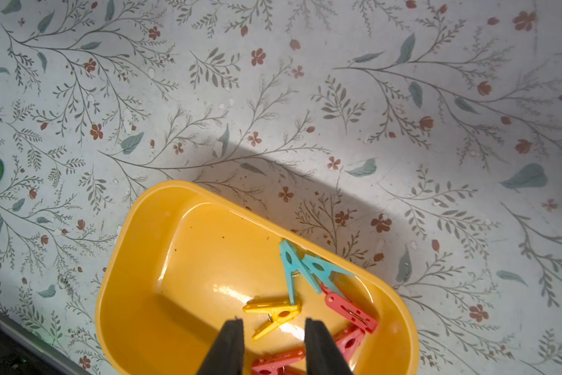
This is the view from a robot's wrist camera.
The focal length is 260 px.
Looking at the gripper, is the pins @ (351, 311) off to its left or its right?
right
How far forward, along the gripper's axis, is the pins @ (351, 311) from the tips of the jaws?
9.9 cm
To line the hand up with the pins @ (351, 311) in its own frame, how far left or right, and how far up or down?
6.8 cm to the right / 10.6 cm down
